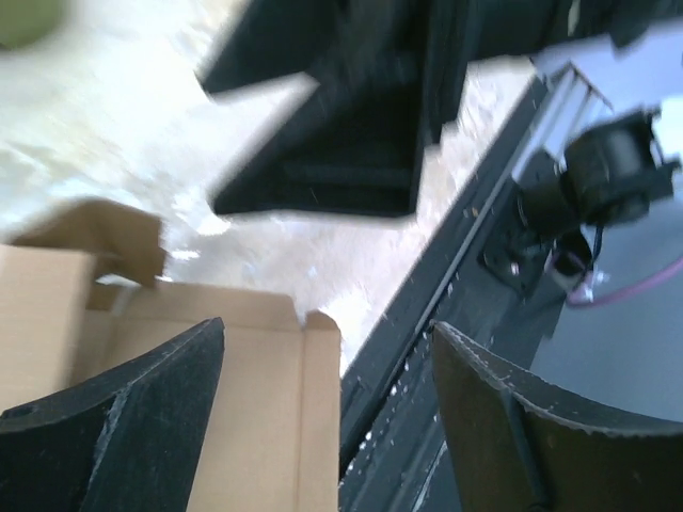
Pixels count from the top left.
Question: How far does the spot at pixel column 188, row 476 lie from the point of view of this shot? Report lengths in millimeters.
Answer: Depth: 114 millimeters.

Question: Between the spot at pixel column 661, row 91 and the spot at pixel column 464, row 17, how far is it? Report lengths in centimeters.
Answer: Just about 62.3 centimeters.

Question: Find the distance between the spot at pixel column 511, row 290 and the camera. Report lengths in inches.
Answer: The camera is 16.7 inches from the spot at pixel column 511, row 290.

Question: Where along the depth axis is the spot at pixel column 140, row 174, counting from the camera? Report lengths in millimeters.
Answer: About 311 millimeters from the camera.

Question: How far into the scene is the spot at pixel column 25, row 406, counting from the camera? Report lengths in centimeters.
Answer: It's 7.5 centimeters away.

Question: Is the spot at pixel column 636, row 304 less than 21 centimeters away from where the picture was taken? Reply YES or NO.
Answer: NO

